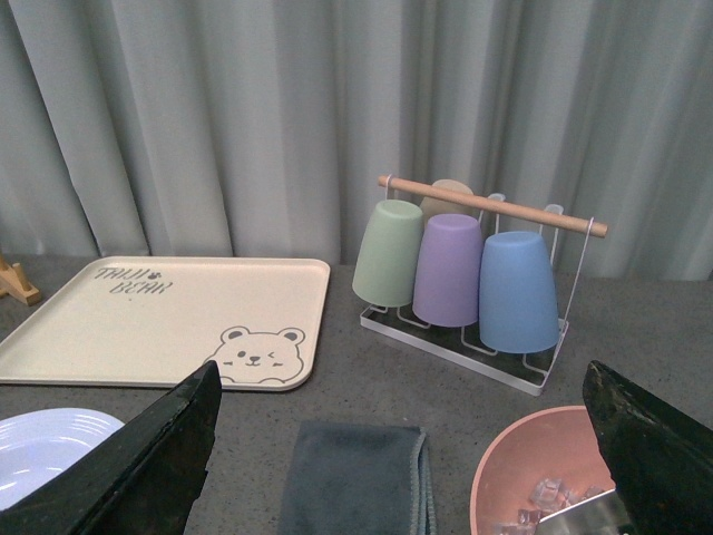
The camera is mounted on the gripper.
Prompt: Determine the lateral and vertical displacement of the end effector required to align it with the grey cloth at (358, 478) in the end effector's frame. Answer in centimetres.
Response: Left by 0.8 cm / down by 27.1 cm

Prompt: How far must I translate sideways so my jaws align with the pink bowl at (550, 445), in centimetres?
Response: Right by 13.7 cm

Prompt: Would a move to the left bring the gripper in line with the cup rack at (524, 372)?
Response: No

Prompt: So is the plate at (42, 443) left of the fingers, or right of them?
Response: Left

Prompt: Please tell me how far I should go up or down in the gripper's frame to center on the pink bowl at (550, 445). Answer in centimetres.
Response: Down by 20.8 cm

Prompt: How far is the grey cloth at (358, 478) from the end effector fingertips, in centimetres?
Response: 31.6 cm

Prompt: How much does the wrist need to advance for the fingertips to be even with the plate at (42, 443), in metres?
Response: 0.183 m

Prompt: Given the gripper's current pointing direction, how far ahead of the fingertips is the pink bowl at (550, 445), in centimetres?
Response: 14.6 cm

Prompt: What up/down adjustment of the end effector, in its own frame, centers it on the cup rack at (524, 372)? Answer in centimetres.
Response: Down by 27.0 cm

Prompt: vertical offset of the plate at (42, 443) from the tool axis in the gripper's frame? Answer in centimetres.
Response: Down by 25.4 cm

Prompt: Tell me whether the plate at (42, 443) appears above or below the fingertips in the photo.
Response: Below

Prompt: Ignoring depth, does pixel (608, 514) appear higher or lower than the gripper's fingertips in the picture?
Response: Lower

